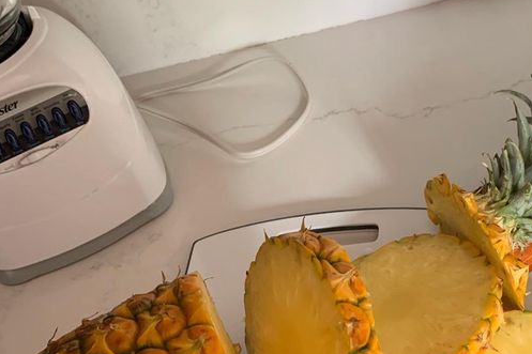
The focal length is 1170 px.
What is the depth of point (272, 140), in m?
0.83
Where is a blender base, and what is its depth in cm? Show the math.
Pixel: (88, 246)
Endpoints: (2, 282), (171, 199)
Size in pixels = sqrt((171 - 2)**2 + (282 - 199)**2) = 188 px
Actual size ~ 12.5 cm
Depth = focal length * actual size / size in pixels = 1170 * 12.5 / 188 = 77.8 cm
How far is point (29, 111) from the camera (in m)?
0.69
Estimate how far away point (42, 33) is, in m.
0.70
